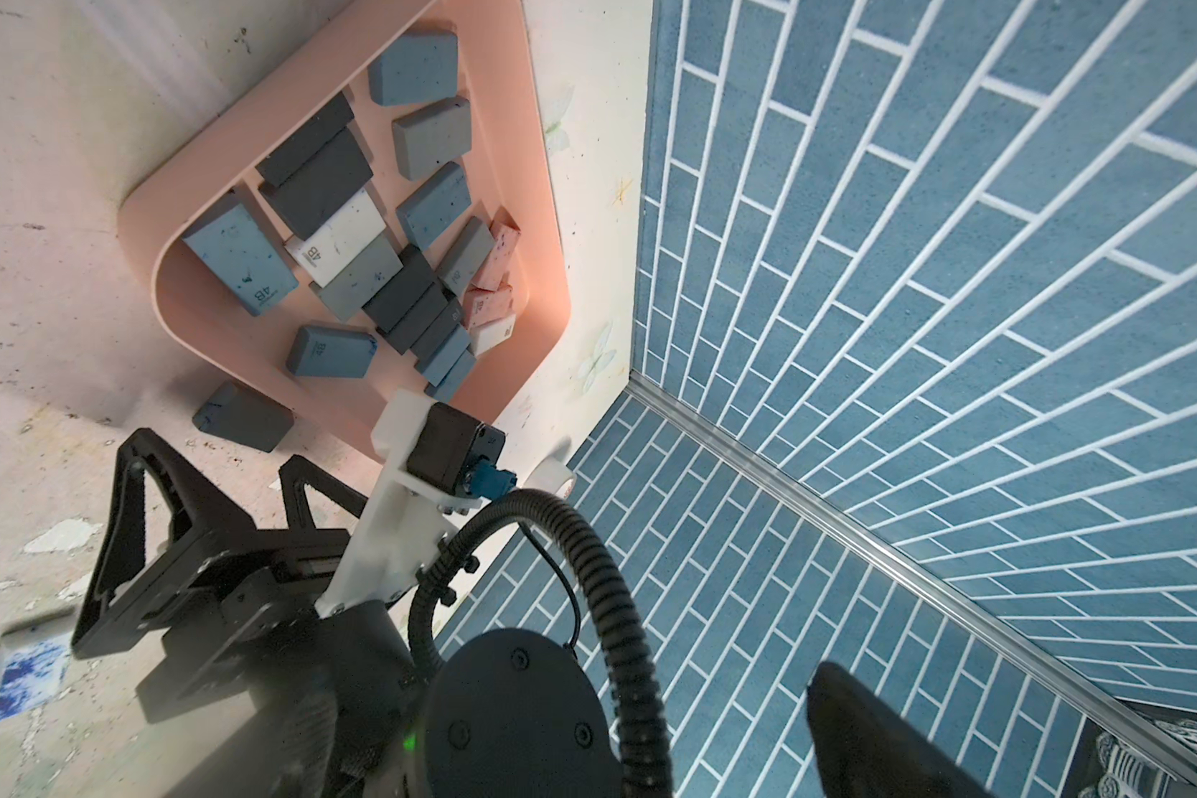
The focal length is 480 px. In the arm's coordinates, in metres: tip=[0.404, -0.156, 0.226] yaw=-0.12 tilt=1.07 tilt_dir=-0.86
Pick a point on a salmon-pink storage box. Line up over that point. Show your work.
Salmon-pink storage box: pixel (139, 214)
Going straight down, the gripper lands at: (39, 195)
Error right in the picture ≈ 0.015 m
Error up in the picture ≈ -0.008 m
Picture right, in the arm's axes = (cos(yaw), sin(yaw)) = (cos(-0.12), sin(-0.12)) = (0.993, -0.120)
Picture up, in the arm's axes = (-sin(yaw), cos(yaw)) = (0.120, 0.993)
Move = error right * picture right + error up * picture up = 0.015 * (0.993, -0.120) + (-0.008) * (0.120, 0.993) = (0.014, -0.010) m
Goal = tip + move = (0.404, -0.156) + (0.014, -0.010) = (0.418, -0.166) m
Length of the move = sqrt(0.014^2 + (-0.010)^2) = 0.017 m
Lined up before moving (within 0.02 m)? 0.017 < 0.02, so yes
